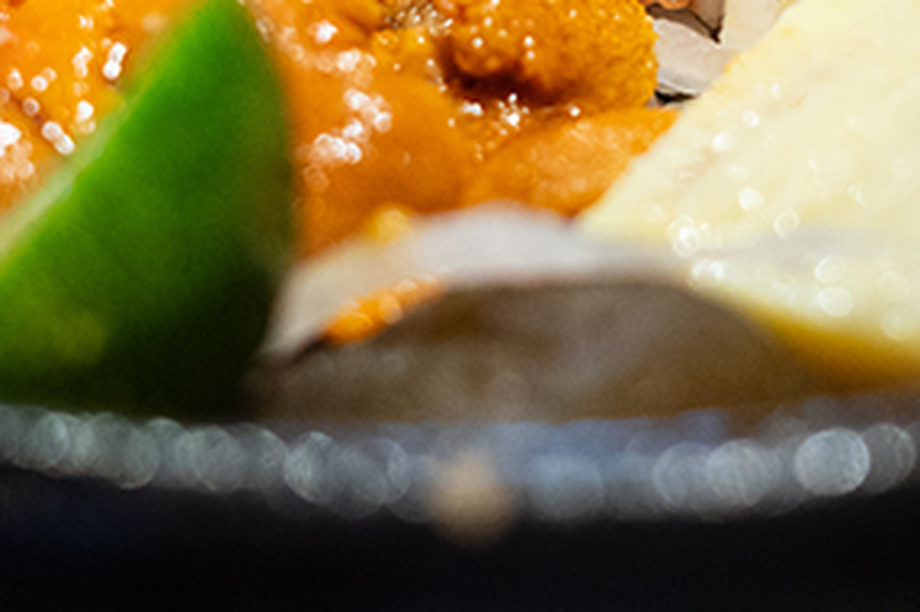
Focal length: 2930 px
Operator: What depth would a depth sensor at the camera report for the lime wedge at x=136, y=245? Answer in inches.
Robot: 5.8 inches
